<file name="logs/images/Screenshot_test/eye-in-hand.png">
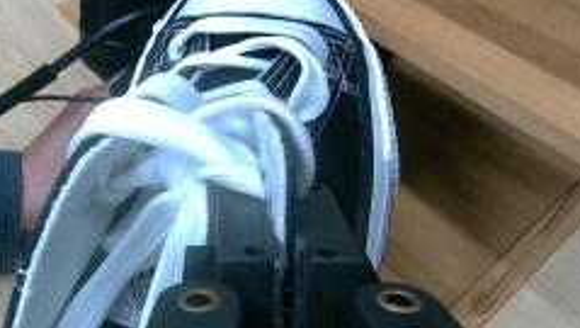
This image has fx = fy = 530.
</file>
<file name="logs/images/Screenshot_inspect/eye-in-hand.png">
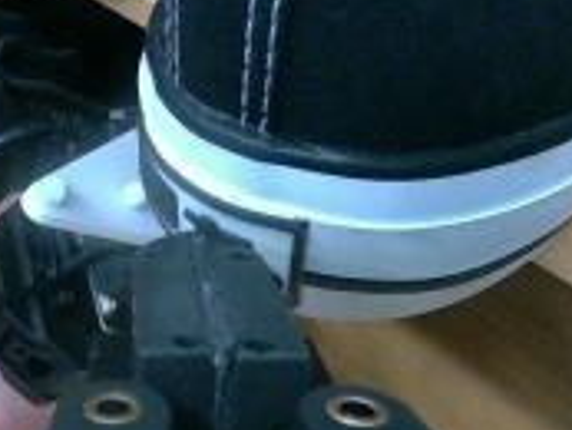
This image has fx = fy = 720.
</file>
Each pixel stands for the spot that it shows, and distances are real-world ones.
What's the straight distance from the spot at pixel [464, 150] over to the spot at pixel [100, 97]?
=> roughly 194 millimeters
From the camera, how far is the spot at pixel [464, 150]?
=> Depth: 123 millimeters.
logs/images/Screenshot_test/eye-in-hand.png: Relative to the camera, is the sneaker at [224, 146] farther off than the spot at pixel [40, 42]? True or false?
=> False
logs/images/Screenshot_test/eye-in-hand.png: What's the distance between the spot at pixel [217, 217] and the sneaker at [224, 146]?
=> It's about 23 millimeters.
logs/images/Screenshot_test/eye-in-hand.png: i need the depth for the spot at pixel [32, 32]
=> Roughly 497 millimeters from the viewpoint.
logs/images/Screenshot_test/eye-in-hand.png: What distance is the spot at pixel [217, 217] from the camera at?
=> Somewhere near 95 millimeters.
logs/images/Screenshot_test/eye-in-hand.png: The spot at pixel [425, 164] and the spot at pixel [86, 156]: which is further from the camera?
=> The spot at pixel [425, 164] is further.
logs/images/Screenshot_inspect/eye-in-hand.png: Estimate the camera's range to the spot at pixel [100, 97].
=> Close to 284 millimeters.
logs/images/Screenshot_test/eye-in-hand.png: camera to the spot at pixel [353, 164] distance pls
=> It's roughly 139 millimeters from the lens.
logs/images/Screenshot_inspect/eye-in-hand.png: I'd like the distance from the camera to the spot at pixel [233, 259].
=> 112 millimeters.
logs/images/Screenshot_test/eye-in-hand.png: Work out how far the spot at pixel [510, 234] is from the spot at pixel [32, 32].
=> Approximately 455 millimeters.
